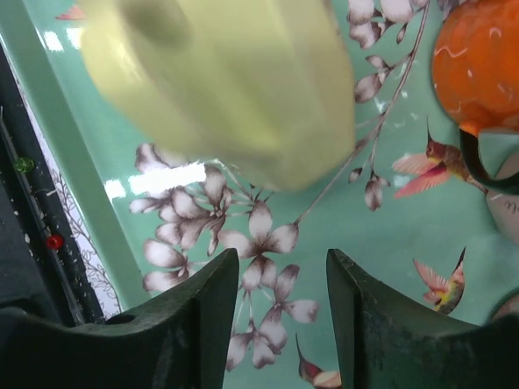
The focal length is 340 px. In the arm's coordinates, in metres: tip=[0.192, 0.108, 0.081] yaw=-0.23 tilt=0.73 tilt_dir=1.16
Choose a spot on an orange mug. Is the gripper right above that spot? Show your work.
Orange mug: pixel (497, 48)
Spot straight below the gripper: (264, 228)
Error right in the picture ≈ 0.099 m
Error up in the picture ≈ 0.090 m
Picture right, in the arm's axes = (cos(yaw), sin(yaw)) = (cos(-0.23), sin(-0.23)) = (0.974, -0.228)
Picture up, in the arm's axes = (-sin(yaw), cos(yaw)) = (0.228, 0.974)
Move = error right × picture right + error up × picture up = 0.099 × (0.974, -0.228) + 0.090 × (0.228, 0.974) = (0.117, 0.065) m
Target = tip + move = (0.192, 0.108) + (0.117, 0.065) = (0.309, 0.173) m
Length of the move = √(0.117² + 0.065²) = 0.134 m
Lined up (within 0.02 m)? 0.134 ≥ 0.02, so no
